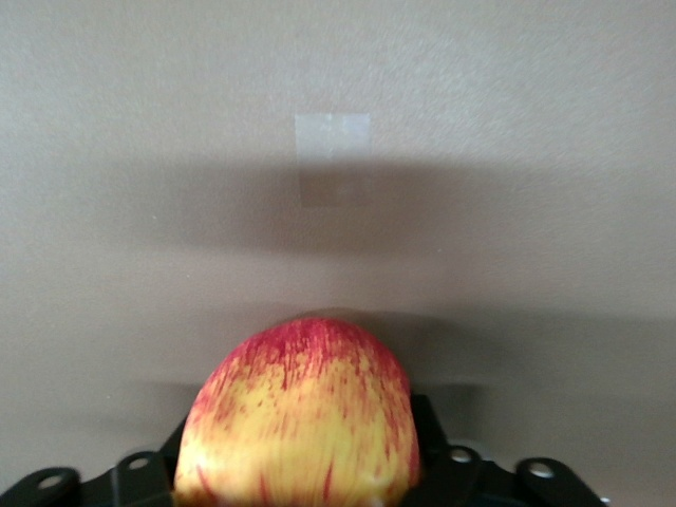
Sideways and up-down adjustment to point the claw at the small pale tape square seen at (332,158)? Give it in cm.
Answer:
right by 1 centimetre, then up by 10 centimetres
